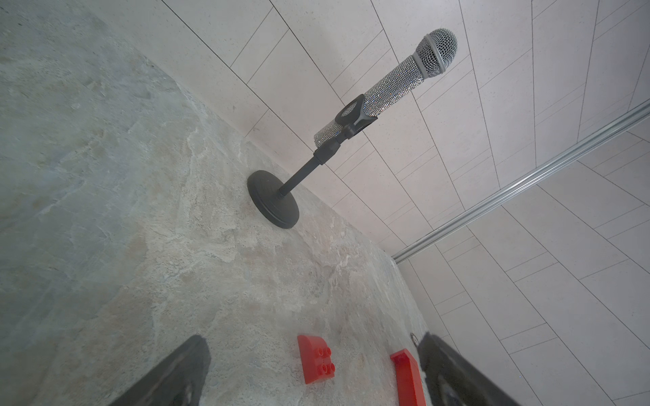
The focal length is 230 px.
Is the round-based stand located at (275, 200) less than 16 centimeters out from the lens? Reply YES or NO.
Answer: NO
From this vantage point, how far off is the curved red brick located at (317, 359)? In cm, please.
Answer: Roughly 24.7 centimeters from the viewpoint.
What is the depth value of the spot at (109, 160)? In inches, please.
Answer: 8.0 inches or so.
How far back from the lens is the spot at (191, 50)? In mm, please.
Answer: Roughly 365 millimeters.
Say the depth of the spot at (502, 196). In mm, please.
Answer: Maybe 780 millimeters.
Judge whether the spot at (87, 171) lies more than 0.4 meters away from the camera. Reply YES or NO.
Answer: NO
